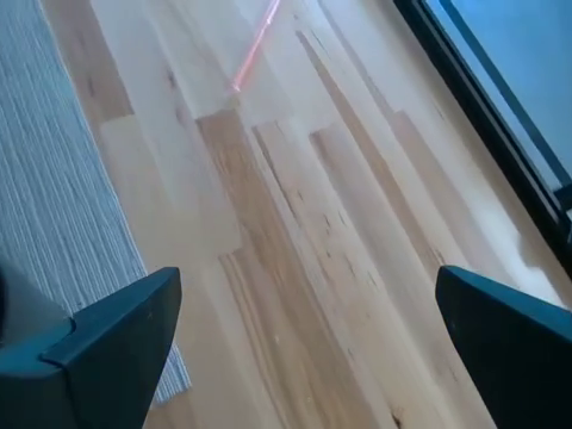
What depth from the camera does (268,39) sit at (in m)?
0.38

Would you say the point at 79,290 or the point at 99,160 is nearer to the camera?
the point at 79,290

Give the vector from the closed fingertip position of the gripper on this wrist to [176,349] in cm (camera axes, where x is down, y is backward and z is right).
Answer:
(7.5, -15.5, -8.4)

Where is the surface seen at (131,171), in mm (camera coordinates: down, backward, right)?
(-34, -299, -121)

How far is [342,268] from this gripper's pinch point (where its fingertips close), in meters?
0.21

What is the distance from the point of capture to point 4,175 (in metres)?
0.27

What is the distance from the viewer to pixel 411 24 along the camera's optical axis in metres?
0.44

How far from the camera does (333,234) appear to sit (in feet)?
1.07

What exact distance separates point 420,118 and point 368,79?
6.6cm

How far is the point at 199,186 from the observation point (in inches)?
12.19

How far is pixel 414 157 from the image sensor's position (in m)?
0.38

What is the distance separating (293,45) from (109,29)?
173 mm

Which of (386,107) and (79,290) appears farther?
(386,107)

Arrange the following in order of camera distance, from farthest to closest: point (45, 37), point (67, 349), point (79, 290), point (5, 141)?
point (45, 37) > point (5, 141) > point (79, 290) > point (67, 349)

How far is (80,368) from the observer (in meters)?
0.06

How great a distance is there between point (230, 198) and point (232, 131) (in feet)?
0.21

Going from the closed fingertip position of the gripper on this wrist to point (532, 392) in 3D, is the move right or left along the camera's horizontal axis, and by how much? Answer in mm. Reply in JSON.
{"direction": "right", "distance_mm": 38}

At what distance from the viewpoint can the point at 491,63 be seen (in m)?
1.83

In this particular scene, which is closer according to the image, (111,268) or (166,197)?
(111,268)

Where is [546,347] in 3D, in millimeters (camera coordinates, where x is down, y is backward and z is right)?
(24, -70, 47)

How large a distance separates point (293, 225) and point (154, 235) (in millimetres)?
110

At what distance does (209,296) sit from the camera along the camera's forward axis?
28.2 cm

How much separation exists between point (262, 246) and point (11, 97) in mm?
228

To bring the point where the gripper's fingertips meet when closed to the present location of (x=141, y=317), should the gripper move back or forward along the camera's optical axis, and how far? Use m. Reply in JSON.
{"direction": "back", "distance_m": 0.030}

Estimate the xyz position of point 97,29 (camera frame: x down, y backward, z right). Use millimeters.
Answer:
(-164, -336, -167)

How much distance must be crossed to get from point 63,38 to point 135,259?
0.674 feet

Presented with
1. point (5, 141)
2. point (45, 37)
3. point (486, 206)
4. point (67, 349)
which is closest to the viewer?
point (67, 349)
